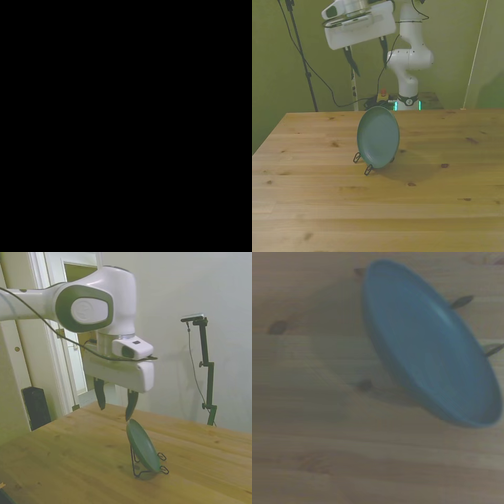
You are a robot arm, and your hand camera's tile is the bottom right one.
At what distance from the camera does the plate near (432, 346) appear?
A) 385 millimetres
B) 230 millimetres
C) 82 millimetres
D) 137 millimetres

A)

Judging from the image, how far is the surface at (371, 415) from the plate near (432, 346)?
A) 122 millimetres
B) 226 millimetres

A)

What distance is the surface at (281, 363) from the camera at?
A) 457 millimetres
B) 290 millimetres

A)

